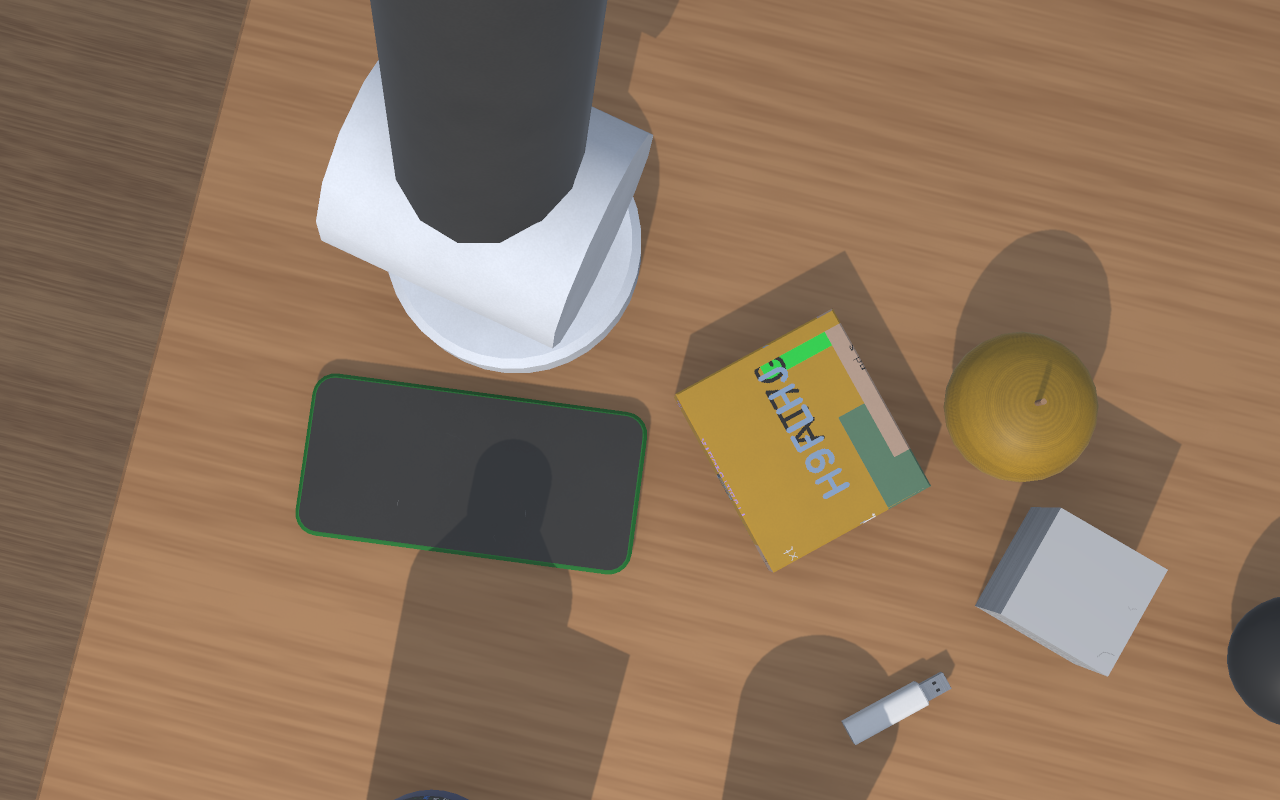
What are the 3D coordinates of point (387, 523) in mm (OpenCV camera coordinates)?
(-113, 55, 715)

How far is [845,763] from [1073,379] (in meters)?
0.198

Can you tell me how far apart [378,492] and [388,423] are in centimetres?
3.1

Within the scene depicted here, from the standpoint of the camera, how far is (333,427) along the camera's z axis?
718mm

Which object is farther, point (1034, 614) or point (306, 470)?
point (306, 470)

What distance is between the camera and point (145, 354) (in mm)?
1471

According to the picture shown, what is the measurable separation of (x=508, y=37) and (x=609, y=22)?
348mm

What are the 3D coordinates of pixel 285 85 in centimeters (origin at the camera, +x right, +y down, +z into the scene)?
(-16.3, -14.4, 73.6)

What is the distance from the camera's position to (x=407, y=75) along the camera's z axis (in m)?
0.437

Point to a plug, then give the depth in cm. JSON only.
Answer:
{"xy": [894, 707], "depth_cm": 70.7}

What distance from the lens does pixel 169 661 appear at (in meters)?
0.719

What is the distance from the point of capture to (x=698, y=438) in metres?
0.709

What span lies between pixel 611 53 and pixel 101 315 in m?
0.884

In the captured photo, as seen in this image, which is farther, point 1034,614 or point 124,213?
point 124,213

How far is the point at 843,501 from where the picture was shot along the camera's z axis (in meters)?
0.697

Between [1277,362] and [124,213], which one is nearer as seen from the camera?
[1277,362]

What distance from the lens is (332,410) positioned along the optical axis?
71.8 cm

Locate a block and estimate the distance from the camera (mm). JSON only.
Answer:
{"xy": [1071, 588], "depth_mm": 671}

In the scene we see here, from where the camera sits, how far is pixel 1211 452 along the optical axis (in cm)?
72.6
